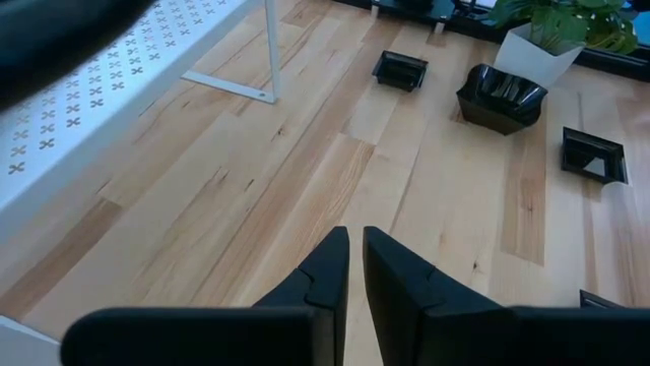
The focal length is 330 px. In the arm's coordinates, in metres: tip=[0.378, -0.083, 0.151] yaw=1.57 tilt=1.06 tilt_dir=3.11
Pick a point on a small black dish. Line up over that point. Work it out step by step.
Small black dish: pixel (592, 156)
Going straight down, the gripper lands at: (331, 361)
Offset right in the picture ≈ 0.289 m
Offset up in the picture ≈ 0.202 m
Picture right, in the arm's axes = (cos(yaw), sin(yaw)) = (cos(1.57), sin(1.57)) = (0.001, 1.000)
Picture up, in the arm's axes = (-sin(yaw), cos(yaw)) = (-1.000, 0.001)
Move = offset right × picture right + offset up × picture up = 0.289 × (0.001, 1.000) + 0.202 × (-1.000, 0.001) = (-0.202, 0.289) m
New position = tip + move = (0.378, -0.083) + (-0.202, 0.289) = (0.176, 0.206) m
Distance to move = √((-0.202)² + 0.289²) = 0.353 m
Lined up to begin with (within 0.02 m)? 0.353 ≥ 0.02, so no
